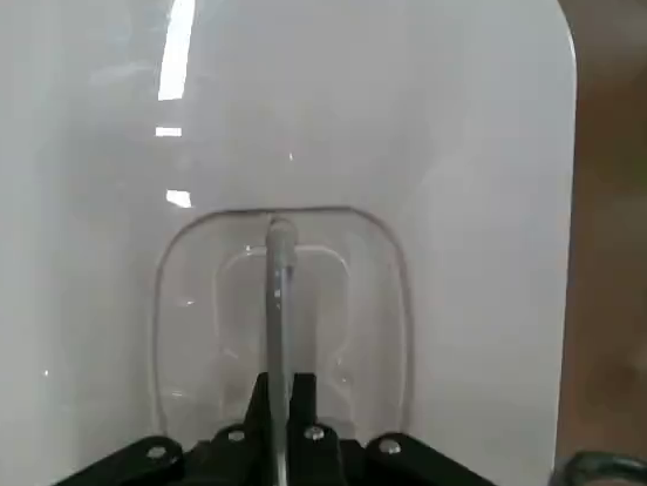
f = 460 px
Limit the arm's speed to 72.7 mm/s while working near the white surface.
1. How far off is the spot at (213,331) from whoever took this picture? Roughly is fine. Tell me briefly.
About 15 cm.
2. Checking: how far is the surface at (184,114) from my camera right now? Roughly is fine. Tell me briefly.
About 14 cm.
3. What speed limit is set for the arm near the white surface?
72.7 mm/s
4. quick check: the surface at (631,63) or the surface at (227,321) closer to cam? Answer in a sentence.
I'd say the surface at (227,321).
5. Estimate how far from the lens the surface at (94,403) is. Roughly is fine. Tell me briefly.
Around 15 cm.
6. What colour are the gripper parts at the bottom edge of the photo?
The gripper parts at the bottom edge are black.
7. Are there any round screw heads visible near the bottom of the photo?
Yes, there are.
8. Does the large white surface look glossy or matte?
The large white surface looks glossy.
